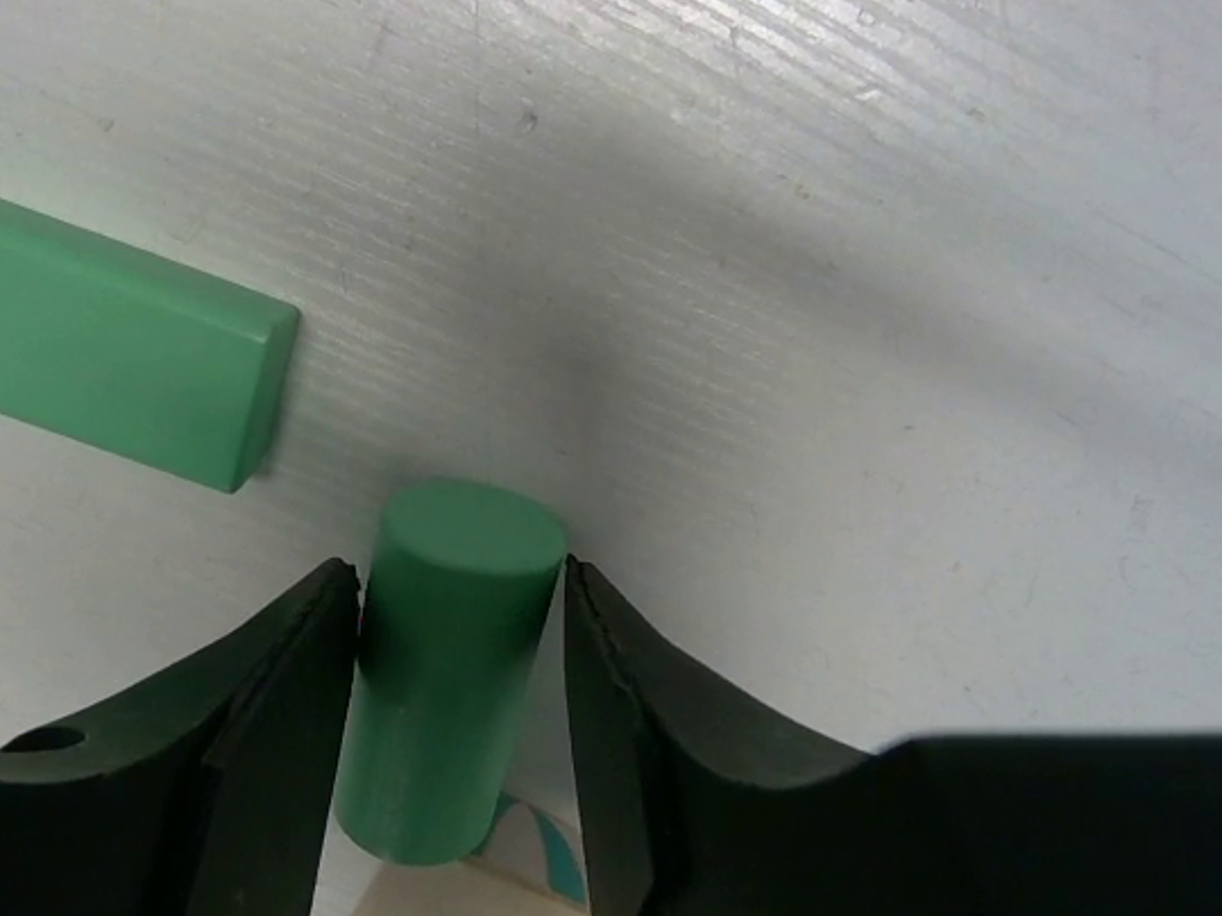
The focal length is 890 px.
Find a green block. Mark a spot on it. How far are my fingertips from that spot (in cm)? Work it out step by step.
Where the fingertips would meet: pixel (459, 584), depth ≈ 14.9 cm
Green block: pixel (55, 325), depth ≈ 13.3 cm
Ahead = object depth − fingertip depth = 13.3 − 14.9 = -1.6 cm
Right of the fingertips ≈ -6.0 cm
Down from the fingertips ≈ -4.1 cm
Distance = √(ahead² + right² + down²) = √((-1.6)² + (-6.0)² + (-4.1)²) = 7.4 cm
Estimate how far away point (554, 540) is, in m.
0.139
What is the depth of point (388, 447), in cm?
15.1
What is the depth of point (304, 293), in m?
0.142
